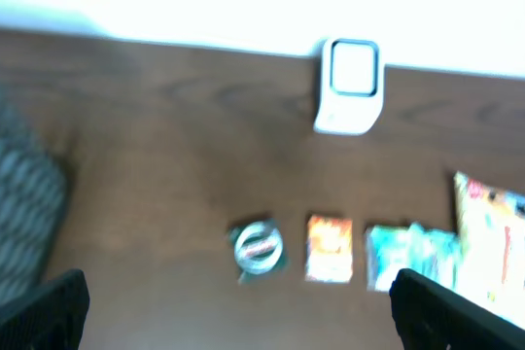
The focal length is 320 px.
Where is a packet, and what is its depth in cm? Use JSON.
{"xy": [330, 253], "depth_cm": 39.9}
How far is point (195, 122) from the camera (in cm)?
48.9
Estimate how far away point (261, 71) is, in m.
0.535
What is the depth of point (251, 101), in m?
0.511
